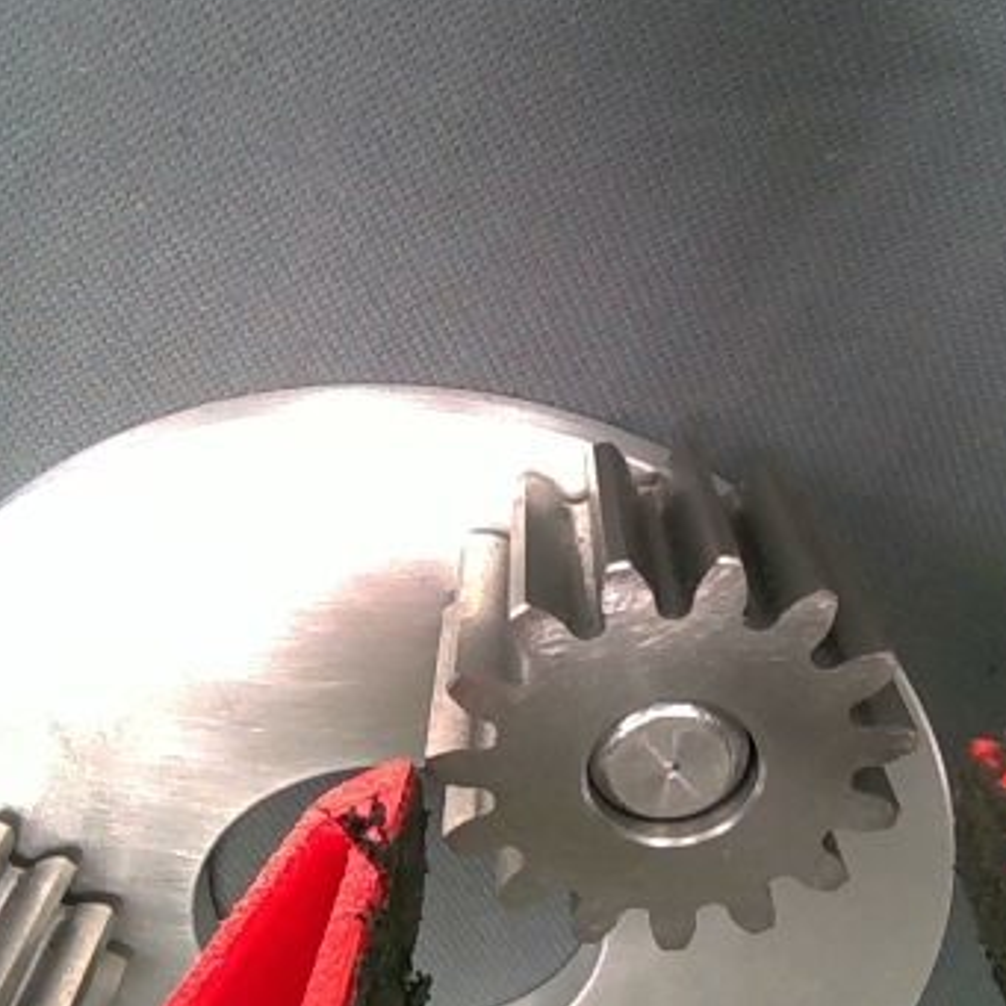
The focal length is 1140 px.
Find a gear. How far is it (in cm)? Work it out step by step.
Position in the image: (674, 750)
Edges: (440, 669), (914, 732)
Span in pixels = √((914 - 440)² + (732 - 669)²) = 478 px
Actual span ≈ 4.0 cm
Distance from the camera = focal length × actual span / span in pixels = 1140 × 4.0 / 478 = 9.5 cm
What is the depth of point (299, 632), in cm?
12.2
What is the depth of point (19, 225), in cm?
11.0
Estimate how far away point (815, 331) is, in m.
0.119
